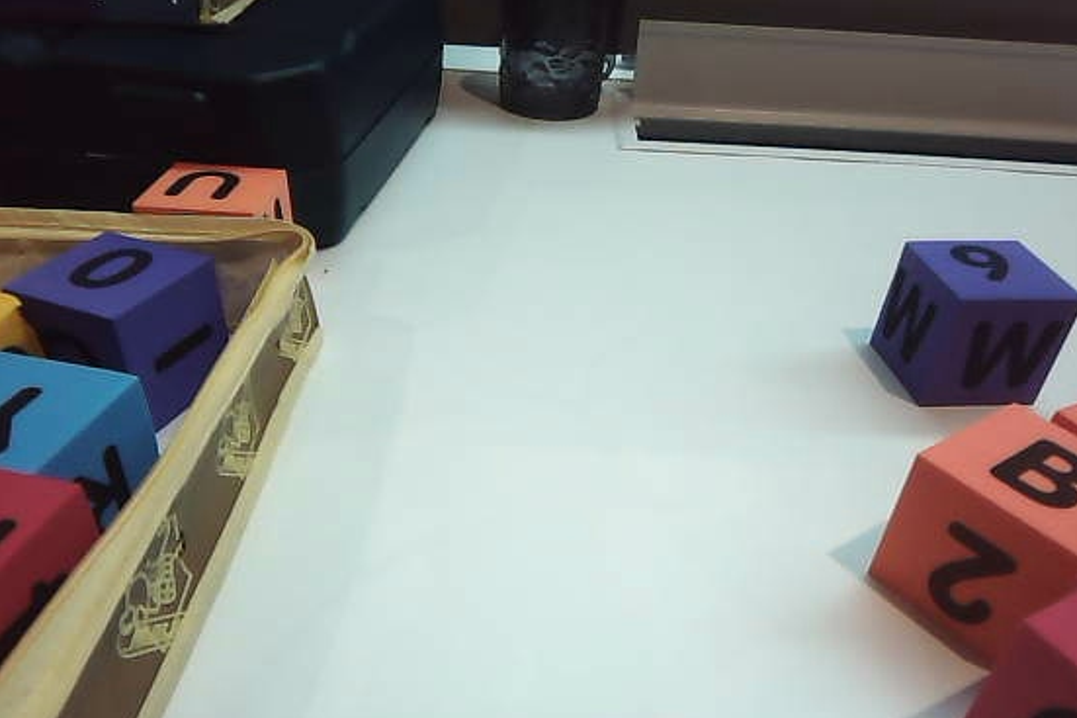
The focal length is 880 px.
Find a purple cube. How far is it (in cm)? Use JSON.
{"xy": [976, 317], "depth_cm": 34.1}
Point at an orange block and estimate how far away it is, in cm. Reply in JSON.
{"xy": [1007, 519], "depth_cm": 24.0}
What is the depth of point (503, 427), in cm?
34.5
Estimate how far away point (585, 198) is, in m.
0.524
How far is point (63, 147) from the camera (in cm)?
42.5
